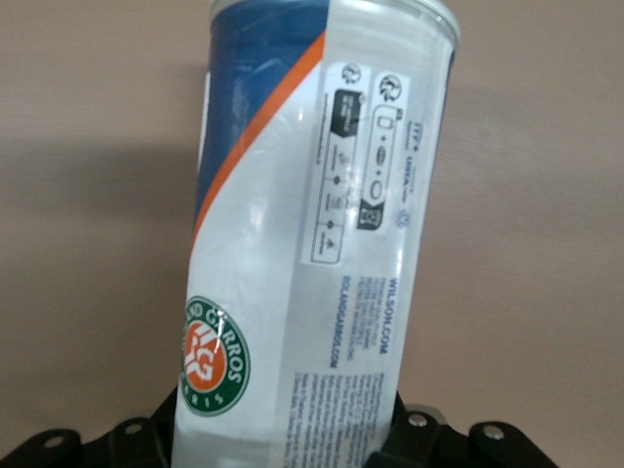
> Estimate the distance from the camera to the spot at pixel (x=144, y=199).
17.5 cm
> Of the spot at pixel (x=51, y=137) and the spot at pixel (x=254, y=199), which has the smaller depth?
the spot at pixel (x=254, y=199)
> Camera-to-spot at pixel (x=378, y=439) range?
10.2 cm
